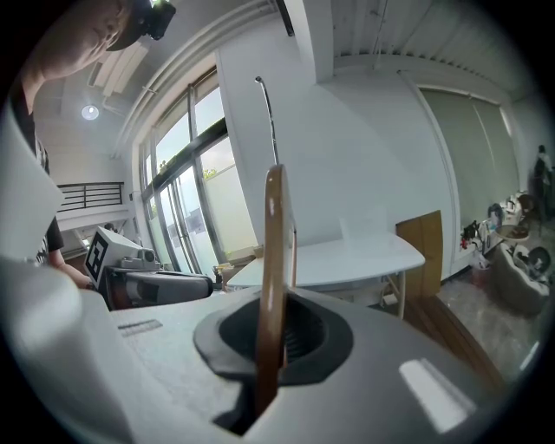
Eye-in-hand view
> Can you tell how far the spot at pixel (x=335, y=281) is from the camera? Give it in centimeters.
56.2 cm
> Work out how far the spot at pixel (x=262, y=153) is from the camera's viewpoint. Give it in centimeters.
131.3 cm
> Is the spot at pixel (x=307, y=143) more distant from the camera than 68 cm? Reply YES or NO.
YES
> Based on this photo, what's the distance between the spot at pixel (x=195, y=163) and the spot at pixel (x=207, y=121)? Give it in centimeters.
80.5 cm
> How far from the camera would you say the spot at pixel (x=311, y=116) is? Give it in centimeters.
111.3 cm
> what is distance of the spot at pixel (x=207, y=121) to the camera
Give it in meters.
1.830 m
